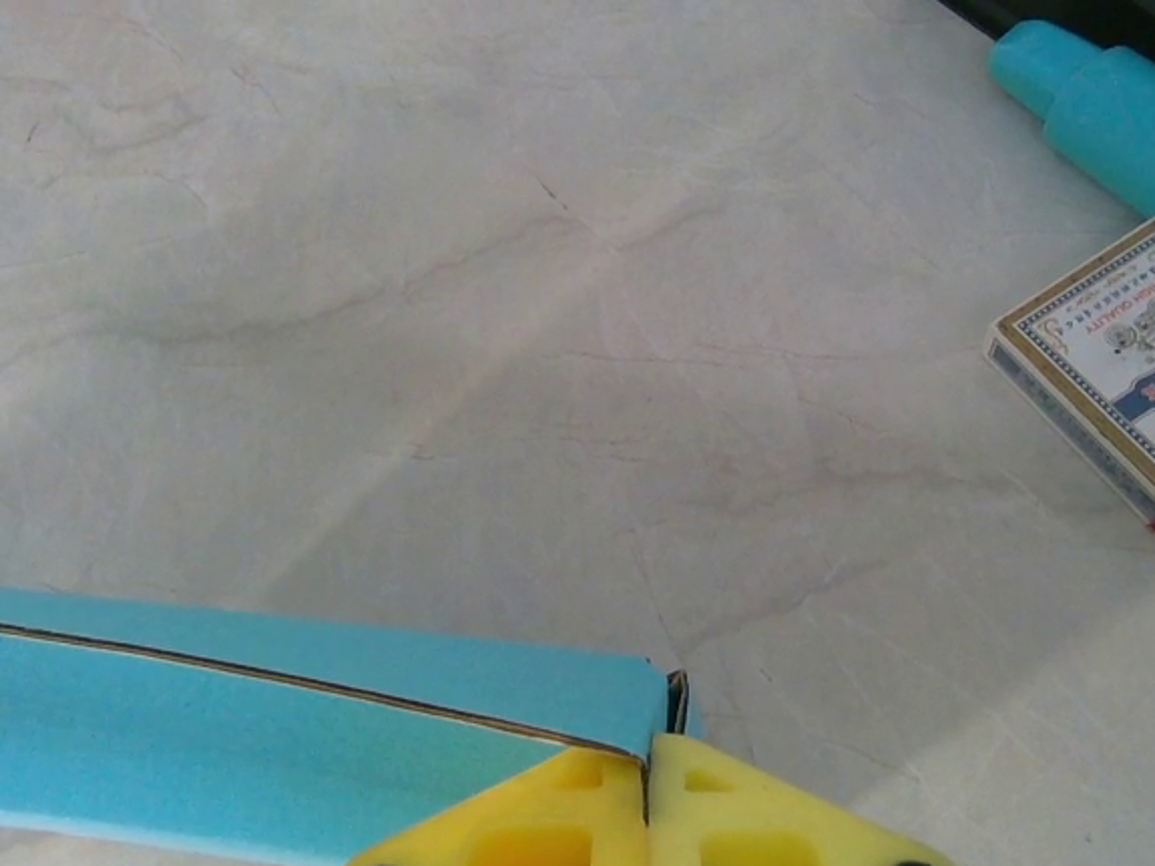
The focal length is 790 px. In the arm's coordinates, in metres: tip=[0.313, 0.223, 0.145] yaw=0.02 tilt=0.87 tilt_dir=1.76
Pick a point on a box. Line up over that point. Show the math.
Box: at (242, 734)
Where the gripper would land: (739, 801)
Offset right in the picture ~ -0.050 m
Offset up in the picture ~ 0.006 m
Picture right, in the arm's axes = (cos(yaw), sin(yaw)) = (cos(0.02), sin(0.02)) = (1.000, 0.020)
Picture up, in the arm's axes = (-sin(yaw), cos(yaw)) = (-0.020, 1.000)
Move = offset right * picture right + offset up * picture up = -0.050 * (1.000, 0.020) + 0.006 * (-0.020, 1.000) = (-0.050, 0.005) m
New position = tip + move = (0.313, 0.223) + (-0.050, 0.005) = (0.263, 0.228) m
Length of the move = sqrt((-0.050)**2 + 0.005**2) = 0.050 m
Lined up to begin with (within 0.02 m)? 0.050 >= 0.02, so no
